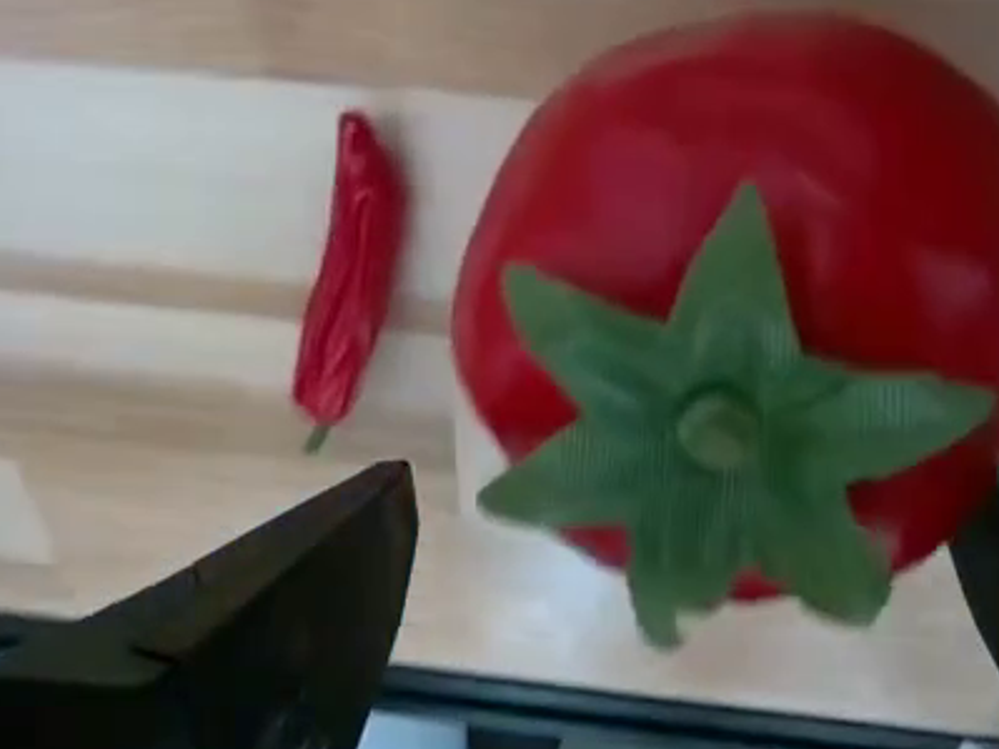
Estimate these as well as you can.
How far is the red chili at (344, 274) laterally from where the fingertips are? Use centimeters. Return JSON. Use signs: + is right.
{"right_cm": -5.5}
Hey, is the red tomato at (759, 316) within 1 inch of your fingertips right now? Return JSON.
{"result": false}
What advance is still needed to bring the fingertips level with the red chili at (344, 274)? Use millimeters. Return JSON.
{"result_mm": 36}
